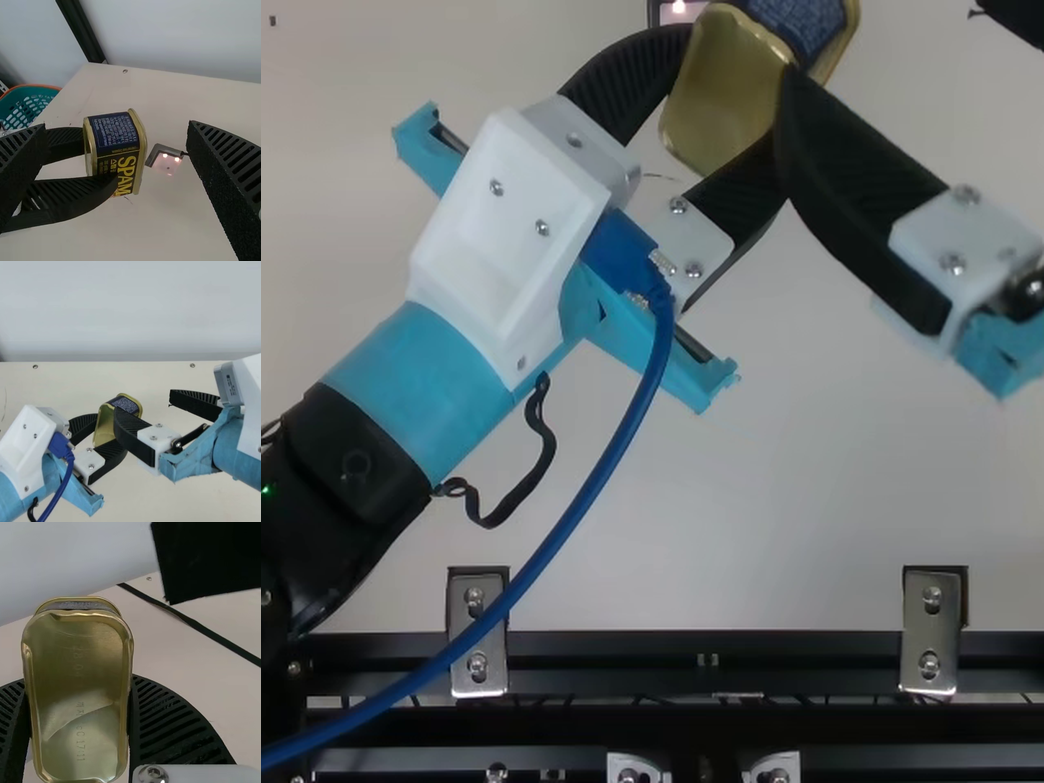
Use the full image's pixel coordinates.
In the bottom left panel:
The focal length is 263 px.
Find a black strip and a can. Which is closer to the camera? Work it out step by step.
Black strip: at (219, 640), depth: about 48.2 cm
Can: at (78, 700), depth: about 11.5 cm
Depths: 11.5 < 48.2
Answer: can
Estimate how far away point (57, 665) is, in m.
0.109
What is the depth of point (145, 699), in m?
0.110
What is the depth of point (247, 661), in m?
0.448
